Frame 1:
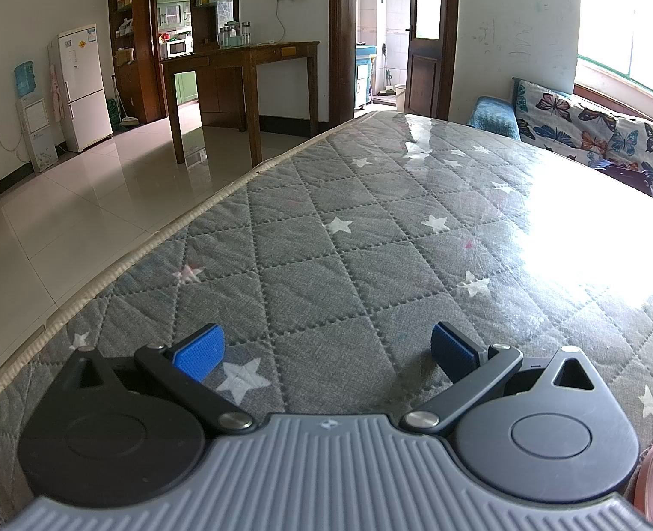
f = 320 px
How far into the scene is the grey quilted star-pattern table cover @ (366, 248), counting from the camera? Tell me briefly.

Estimated at 0.23 m.

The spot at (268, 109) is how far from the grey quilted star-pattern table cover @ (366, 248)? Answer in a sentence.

The distance is about 2.74 m.

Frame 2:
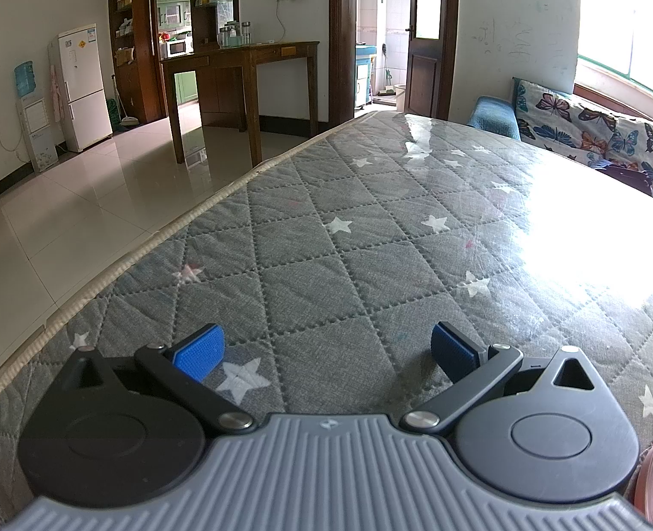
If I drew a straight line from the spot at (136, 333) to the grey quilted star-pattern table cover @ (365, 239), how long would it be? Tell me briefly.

Straight line: 0.17 m.

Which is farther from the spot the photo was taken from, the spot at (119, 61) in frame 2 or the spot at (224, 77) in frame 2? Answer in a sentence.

It's the spot at (119, 61) in frame 2.

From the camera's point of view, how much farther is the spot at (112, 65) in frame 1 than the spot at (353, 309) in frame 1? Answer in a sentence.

The gap is 2.78 m.

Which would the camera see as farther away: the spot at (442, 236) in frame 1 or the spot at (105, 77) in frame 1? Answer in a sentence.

The spot at (105, 77) in frame 1 is further away.

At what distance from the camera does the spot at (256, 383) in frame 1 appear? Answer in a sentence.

Its depth is about 0.15 m.

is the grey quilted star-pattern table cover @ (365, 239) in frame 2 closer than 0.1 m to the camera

No

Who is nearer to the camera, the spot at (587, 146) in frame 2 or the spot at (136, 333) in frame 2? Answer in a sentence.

That's the spot at (136, 333) in frame 2.

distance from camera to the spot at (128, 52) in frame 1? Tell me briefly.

Roughly 2.88 m from the viewpoint.

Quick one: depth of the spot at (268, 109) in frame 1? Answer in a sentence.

It's roughly 2.55 m from the lens.

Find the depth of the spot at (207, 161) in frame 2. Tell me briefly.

Somewhere near 2.17 m.

